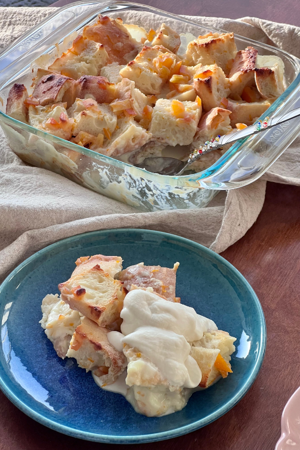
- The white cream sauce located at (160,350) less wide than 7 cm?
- No
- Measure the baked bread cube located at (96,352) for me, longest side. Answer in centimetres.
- Approx. 5.3 cm
